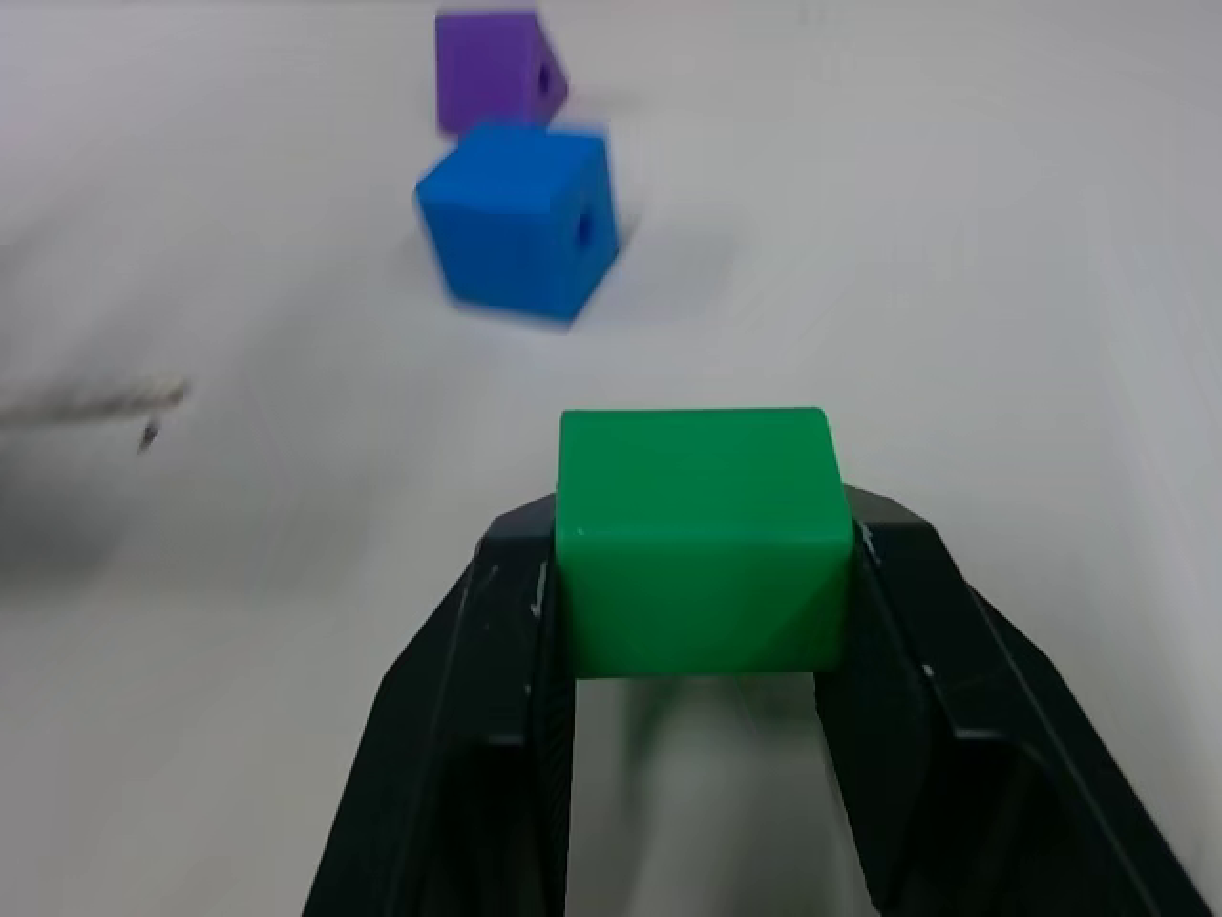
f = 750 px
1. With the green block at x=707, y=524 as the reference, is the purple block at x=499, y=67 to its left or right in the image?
left
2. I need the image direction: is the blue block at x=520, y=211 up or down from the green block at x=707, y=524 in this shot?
up
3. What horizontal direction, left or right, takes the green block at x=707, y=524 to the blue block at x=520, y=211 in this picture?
left
